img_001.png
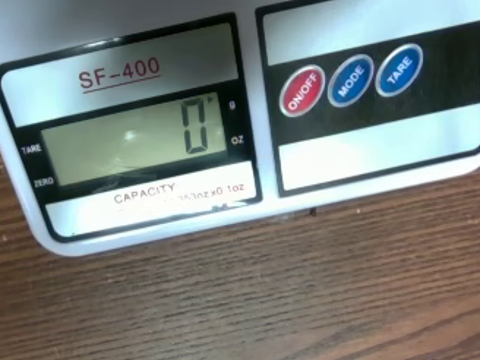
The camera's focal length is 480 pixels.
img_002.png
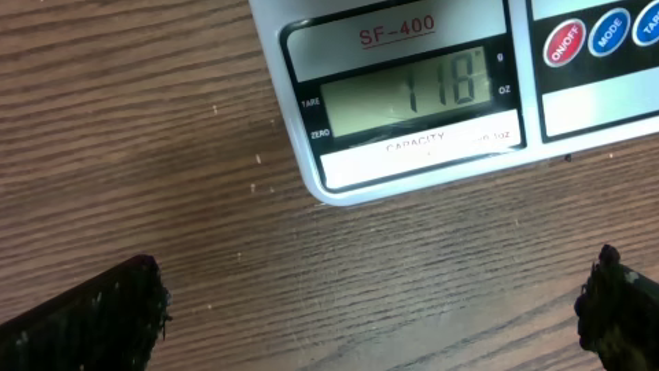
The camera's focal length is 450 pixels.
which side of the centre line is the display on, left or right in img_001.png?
left
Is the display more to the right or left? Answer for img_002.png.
right
